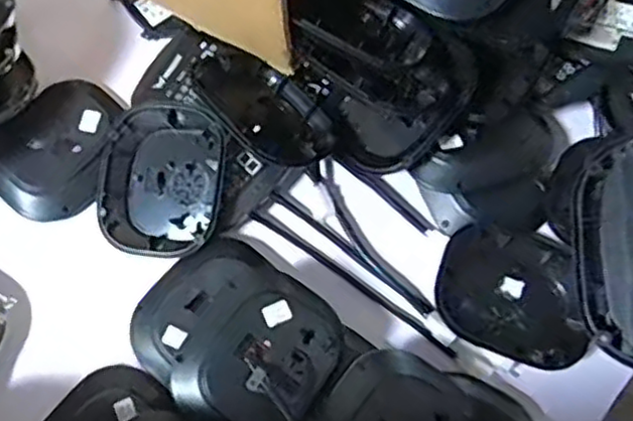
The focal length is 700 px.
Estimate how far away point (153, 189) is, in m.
0.635
